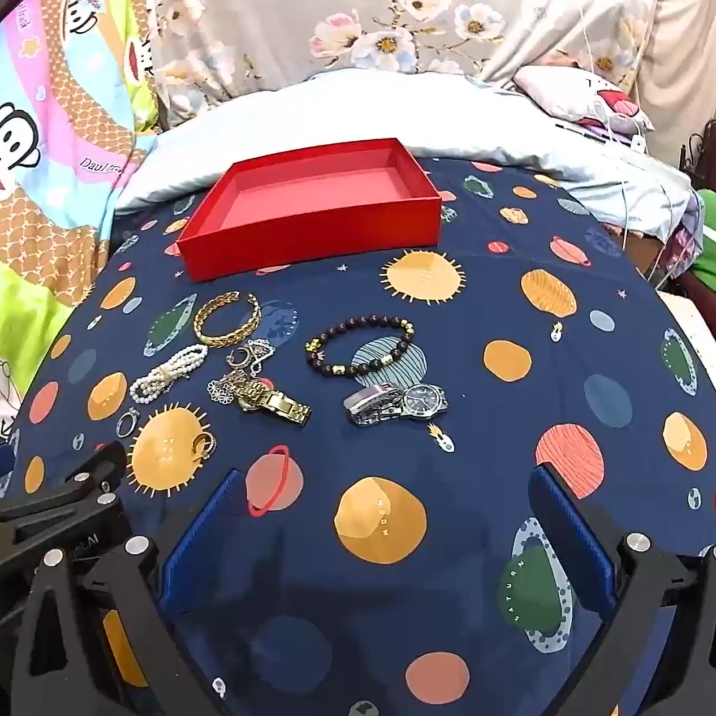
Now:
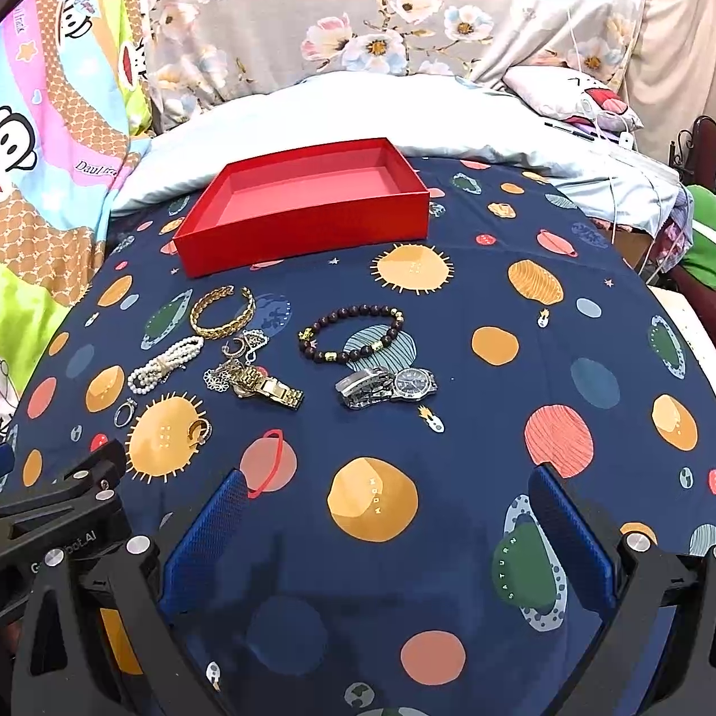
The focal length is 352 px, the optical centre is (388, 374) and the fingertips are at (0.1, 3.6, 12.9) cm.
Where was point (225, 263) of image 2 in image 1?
[230, 267]
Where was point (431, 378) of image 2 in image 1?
[442, 396]
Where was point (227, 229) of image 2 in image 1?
[232, 233]
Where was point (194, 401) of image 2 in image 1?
[198, 413]
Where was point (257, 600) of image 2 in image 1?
[262, 615]
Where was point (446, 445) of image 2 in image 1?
[456, 465]
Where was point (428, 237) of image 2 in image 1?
[440, 244]
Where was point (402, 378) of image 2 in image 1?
[413, 394]
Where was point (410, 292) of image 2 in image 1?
[421, 302]
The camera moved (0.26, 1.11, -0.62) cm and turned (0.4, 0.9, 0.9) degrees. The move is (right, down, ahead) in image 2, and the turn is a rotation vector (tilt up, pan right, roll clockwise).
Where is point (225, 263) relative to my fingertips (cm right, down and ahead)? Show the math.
Same point in image 1: (230, 267)
Lens distortion: too large to triangulate
Depth: about 29.6 cm
Right of the camera: about -15.5 cm
Down from the camera: about -10.5 cm
From the fingertips = (right, down, depth) - fingertips = (-15.5, -10.5, 29.6) - (0.1, 3.6, 12.9) = (-15.6, -14.1, 16.7) cm
Between the fingers? no
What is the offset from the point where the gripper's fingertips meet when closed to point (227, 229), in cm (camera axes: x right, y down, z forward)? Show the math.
Same point in image 1: (232, 233)
Lens distortion: too large to triangulate
Depth: about 27.1 cm
Right of the camera: about -14.3 cm
Down from the camera: about -12.9 cm
From the fingertips = (right, down, depth) - fingertips = (-14.3, -12.9, 27.1) - (0.1, 3.6, 12.9) = (-14.4, -16.5, 14.2) cm
Between the fingers? no
